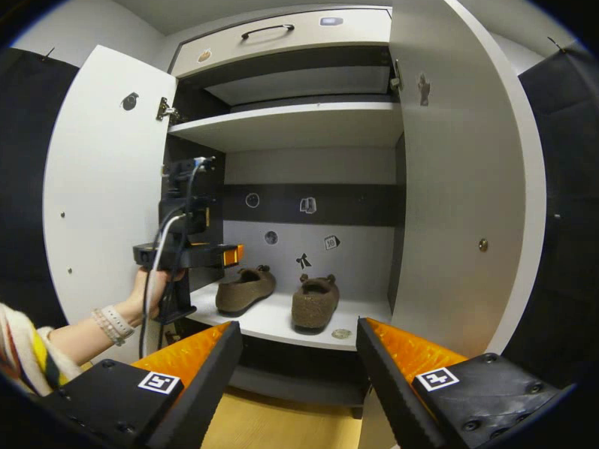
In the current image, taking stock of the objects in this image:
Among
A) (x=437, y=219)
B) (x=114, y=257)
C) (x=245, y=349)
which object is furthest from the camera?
(x=245, y=349)

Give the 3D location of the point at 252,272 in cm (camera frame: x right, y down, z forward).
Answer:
(-11.3, 13.3, 56.9)

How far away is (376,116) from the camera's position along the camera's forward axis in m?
0.37

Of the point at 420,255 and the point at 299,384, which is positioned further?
the point at 299,384

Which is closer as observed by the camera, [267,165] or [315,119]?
[315,119]

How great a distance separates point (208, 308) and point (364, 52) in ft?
2.32

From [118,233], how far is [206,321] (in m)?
0.26

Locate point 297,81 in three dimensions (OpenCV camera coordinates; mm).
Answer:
(-5, -423, 525)

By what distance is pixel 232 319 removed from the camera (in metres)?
0.44

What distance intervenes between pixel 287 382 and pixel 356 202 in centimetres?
53.1

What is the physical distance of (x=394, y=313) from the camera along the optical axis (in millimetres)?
327

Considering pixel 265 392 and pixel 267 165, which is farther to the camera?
pixel 267 165

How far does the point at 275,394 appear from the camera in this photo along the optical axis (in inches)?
15.01

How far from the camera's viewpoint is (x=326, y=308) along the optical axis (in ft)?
1.41

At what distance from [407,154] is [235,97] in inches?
22.47

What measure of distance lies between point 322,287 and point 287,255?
0.19m

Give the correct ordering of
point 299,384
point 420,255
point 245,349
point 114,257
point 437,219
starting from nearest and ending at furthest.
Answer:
point 437,219 < point 420,255 < point 114,257 < point 299,384 < point 245,349

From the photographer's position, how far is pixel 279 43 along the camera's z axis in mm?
352

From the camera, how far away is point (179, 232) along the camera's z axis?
0.32 m

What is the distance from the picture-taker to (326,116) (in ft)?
1.30

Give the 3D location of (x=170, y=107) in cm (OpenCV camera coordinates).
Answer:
(-28.9, -29.4, 42.0)

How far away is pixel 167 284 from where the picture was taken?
0.30 m

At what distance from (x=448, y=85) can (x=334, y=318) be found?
1.579ft
